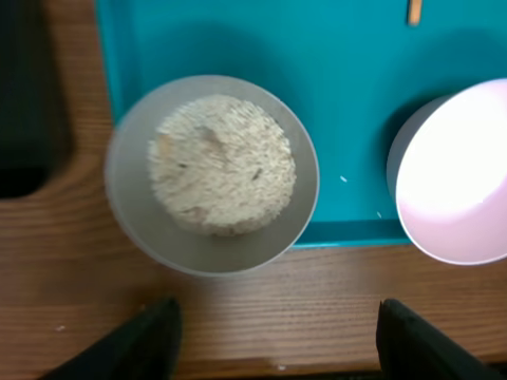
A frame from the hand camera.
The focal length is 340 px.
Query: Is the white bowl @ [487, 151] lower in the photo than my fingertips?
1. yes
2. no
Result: 2
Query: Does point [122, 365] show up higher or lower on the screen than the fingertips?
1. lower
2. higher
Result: 1
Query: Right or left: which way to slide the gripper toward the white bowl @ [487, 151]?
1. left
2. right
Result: 2
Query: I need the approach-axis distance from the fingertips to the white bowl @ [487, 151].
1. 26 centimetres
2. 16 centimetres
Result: 2
